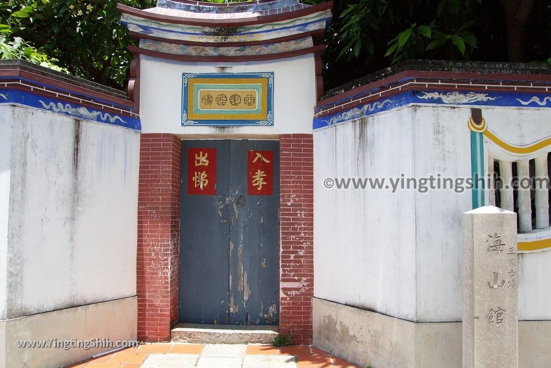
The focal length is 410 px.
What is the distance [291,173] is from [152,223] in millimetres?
1834

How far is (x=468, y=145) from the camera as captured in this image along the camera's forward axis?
13.3ft

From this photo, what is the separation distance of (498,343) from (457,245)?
91 cm

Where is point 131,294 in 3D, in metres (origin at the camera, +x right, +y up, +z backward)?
(-1.76, -1.34, -5.04)

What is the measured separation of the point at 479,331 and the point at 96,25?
677cm

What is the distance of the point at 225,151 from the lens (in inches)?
218

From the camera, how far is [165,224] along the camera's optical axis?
5105 mm

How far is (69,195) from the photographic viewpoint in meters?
4.48

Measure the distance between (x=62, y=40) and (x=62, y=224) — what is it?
12.9ft

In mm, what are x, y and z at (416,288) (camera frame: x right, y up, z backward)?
(1336, -990, -3910)

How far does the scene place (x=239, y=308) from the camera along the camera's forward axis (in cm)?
541

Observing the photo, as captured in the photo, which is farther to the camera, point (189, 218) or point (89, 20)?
point (89, 20)

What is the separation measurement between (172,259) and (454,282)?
325 centimetres

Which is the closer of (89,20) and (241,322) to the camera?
(241,322)

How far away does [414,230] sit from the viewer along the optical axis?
3.95m

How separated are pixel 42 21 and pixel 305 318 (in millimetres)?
6045

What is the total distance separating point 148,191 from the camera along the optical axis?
16.9 ft

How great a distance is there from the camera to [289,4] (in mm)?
5406

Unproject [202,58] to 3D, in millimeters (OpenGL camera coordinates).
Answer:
(-939, 1599, -5285)

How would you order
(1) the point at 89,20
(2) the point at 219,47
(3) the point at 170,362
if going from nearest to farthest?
(3) the point at 170,362 < (2) the point at 219,47 < (1) the point at 89,20

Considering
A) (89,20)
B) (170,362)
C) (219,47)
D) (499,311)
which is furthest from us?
(89,20)

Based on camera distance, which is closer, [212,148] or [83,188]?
[83,188]

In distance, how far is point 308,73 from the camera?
526 centimetres
